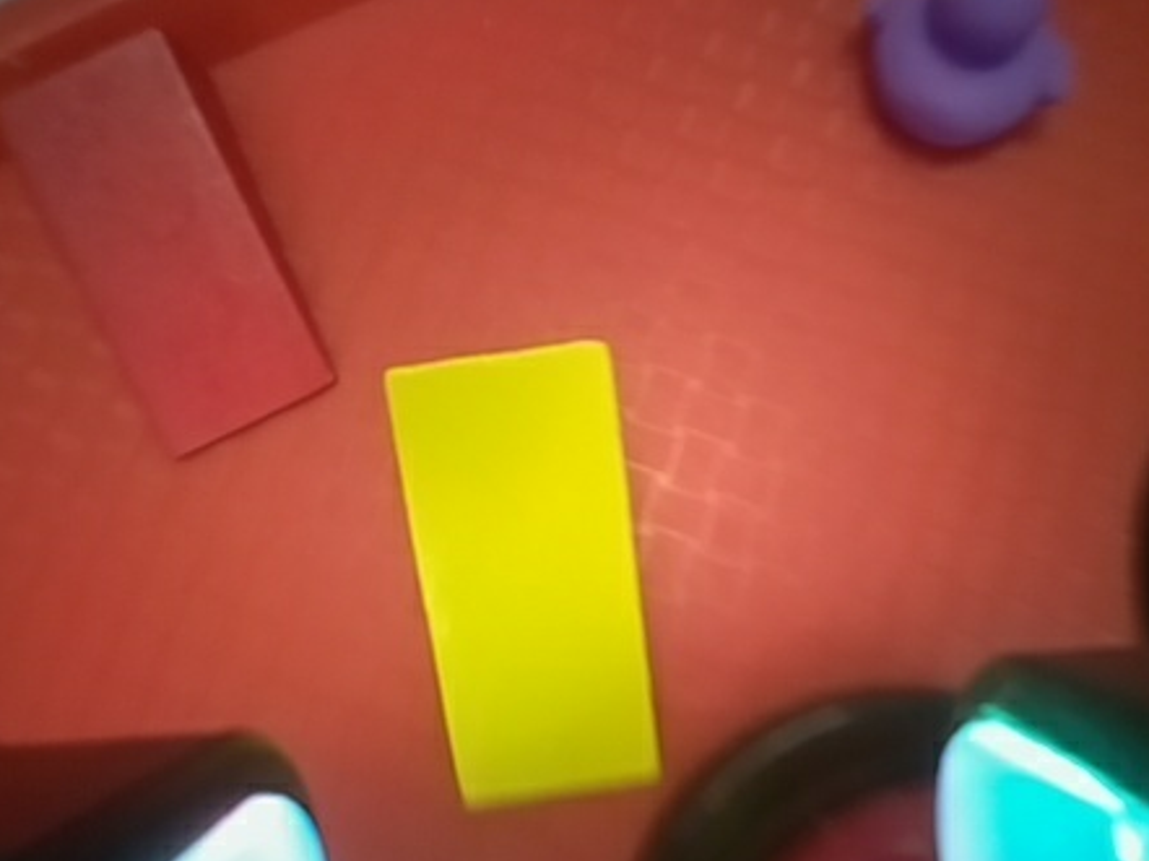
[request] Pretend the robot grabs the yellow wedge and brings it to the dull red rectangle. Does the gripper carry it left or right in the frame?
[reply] Left.
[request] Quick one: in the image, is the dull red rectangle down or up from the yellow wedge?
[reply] Up.
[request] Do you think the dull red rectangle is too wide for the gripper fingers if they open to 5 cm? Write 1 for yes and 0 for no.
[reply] 0
